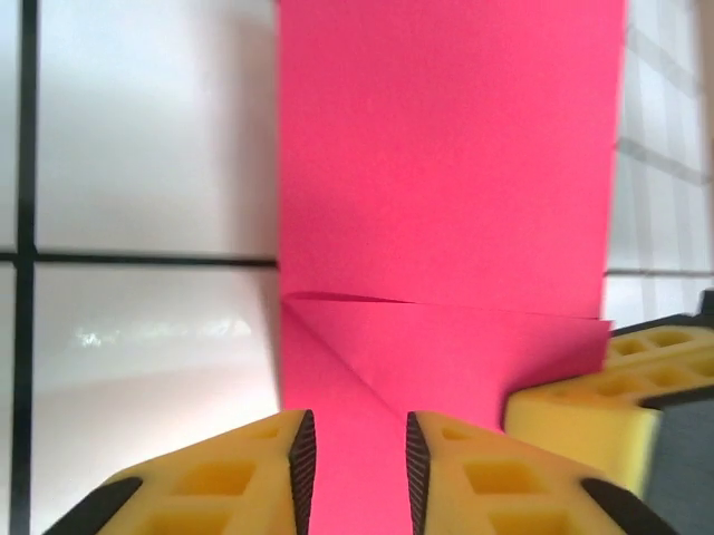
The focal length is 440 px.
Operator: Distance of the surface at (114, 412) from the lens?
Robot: About 11.8 cm
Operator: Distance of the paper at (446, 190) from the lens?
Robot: About 12.4 cm
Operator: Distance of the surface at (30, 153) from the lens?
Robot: About 11.1 cm
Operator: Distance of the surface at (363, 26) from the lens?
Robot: About 11.7 cm
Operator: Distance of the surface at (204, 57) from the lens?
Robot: About 14.1 cm
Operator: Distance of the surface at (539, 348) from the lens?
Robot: About 13.0 cm
